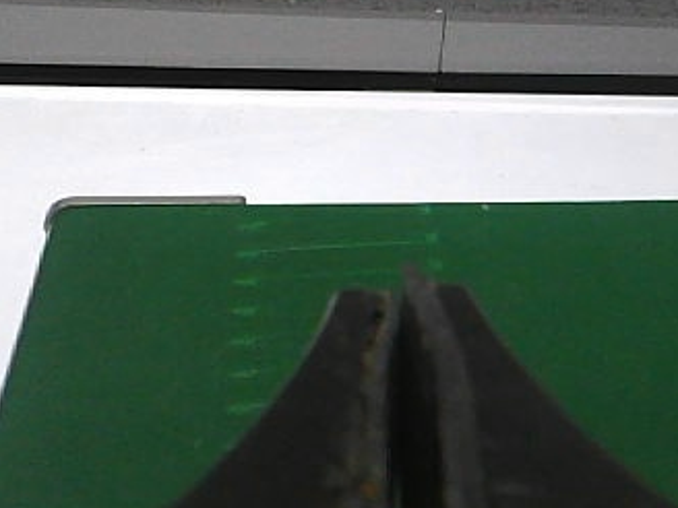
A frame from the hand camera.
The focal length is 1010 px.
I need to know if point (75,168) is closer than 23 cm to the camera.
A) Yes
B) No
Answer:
B
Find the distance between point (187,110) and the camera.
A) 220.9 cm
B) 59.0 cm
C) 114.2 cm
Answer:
B
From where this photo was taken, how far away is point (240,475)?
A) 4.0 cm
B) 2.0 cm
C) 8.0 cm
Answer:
C
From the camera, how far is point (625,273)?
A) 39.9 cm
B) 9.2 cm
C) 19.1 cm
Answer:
A
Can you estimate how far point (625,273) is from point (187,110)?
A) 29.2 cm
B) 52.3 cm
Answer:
A
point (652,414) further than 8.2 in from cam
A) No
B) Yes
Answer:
B
